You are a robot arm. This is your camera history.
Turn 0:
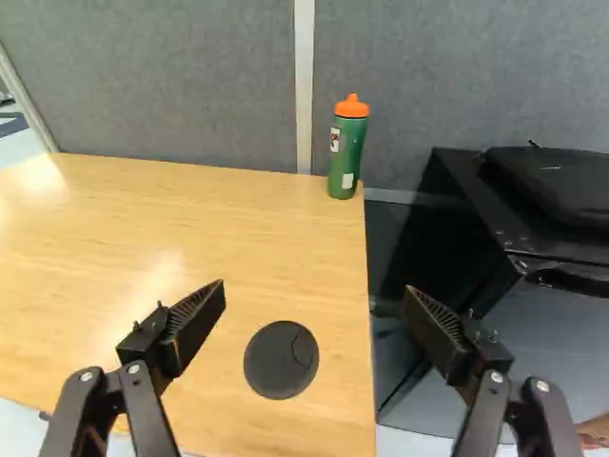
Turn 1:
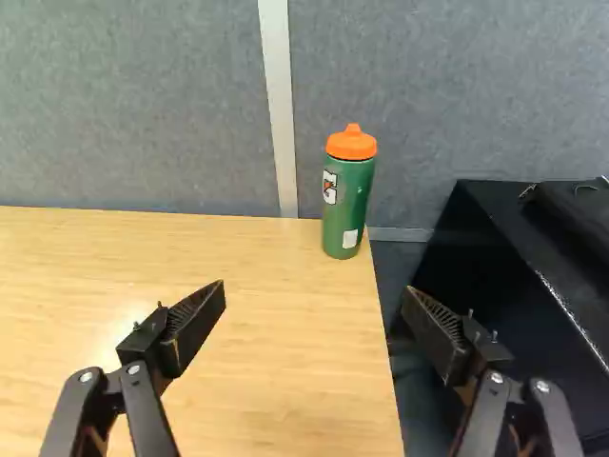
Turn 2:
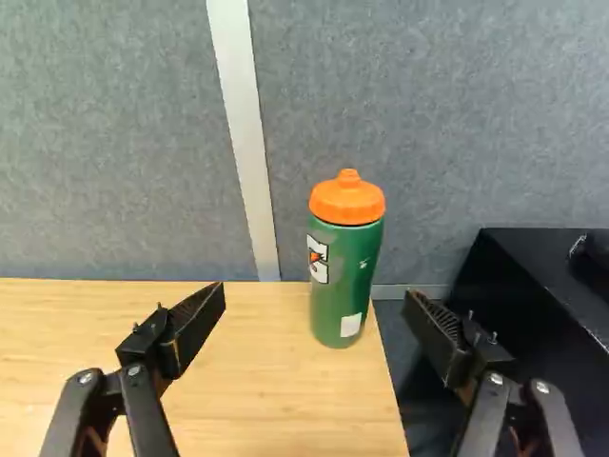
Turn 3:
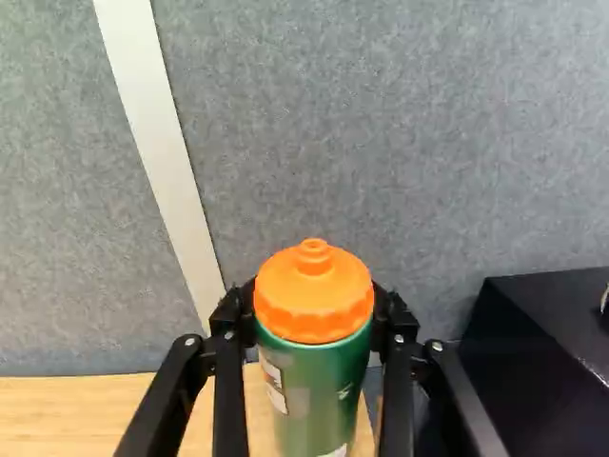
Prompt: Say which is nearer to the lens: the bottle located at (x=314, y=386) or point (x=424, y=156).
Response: bottle located at (x=314, y=386)

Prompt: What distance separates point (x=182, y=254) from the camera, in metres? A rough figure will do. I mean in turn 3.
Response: 0.25

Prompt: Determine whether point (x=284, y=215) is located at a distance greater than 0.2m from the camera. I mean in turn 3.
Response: Yes.

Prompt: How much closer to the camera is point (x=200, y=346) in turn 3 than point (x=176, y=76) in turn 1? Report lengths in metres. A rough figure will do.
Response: 0.25

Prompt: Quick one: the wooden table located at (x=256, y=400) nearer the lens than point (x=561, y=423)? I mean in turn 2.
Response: No.

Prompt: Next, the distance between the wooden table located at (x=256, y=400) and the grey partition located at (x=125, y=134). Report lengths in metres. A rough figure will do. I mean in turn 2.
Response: 0.36

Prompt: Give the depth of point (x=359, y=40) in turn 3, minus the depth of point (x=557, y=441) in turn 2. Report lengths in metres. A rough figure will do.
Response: 0.11

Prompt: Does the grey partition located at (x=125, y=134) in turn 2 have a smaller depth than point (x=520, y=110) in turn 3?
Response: No.

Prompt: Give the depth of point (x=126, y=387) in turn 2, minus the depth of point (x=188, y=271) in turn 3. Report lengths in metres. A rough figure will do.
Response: -0.17

